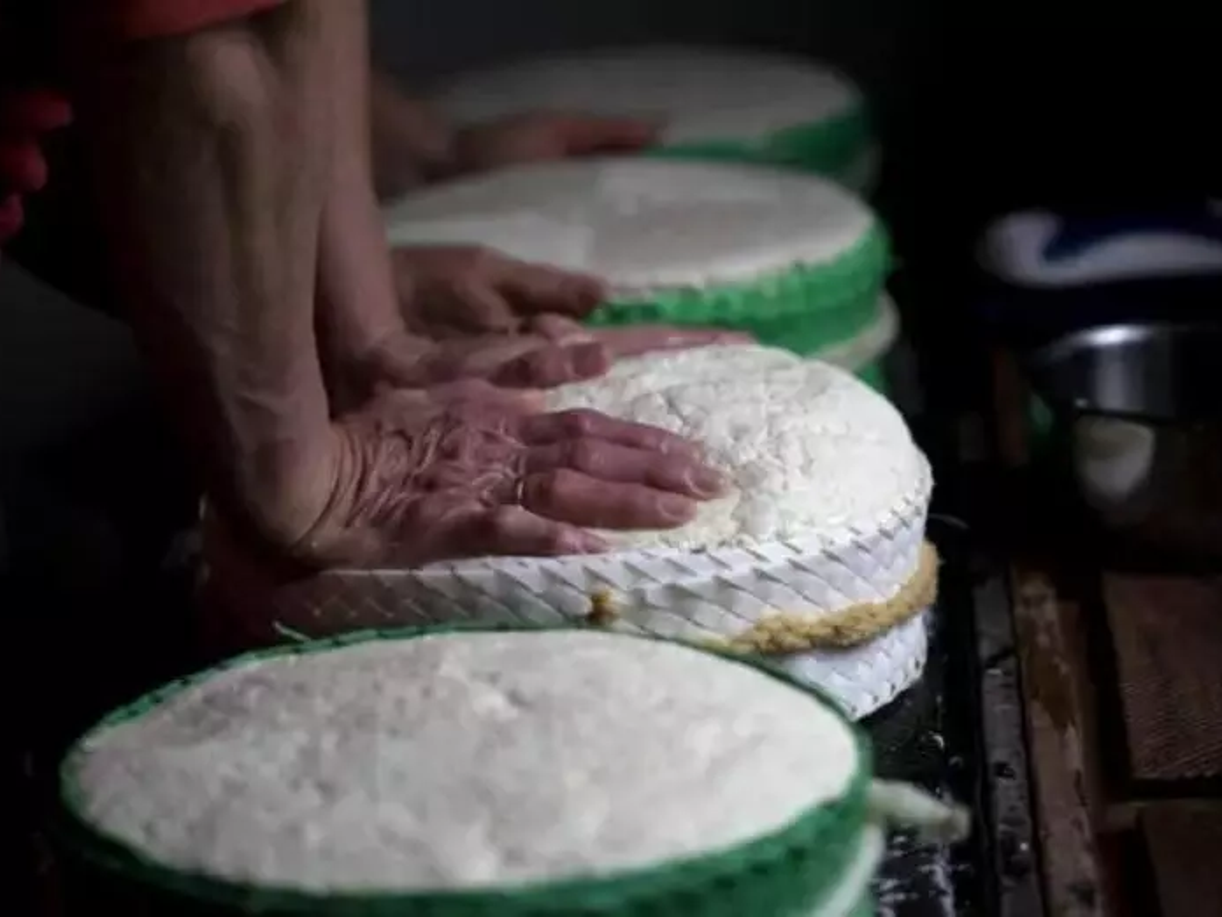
Give the true size of the woven cheese mold at (480, 784) along its longest axis.
A) 0.32 meters
B) 1.22 meters
C) 0.62 meters
A) 0.32 meters
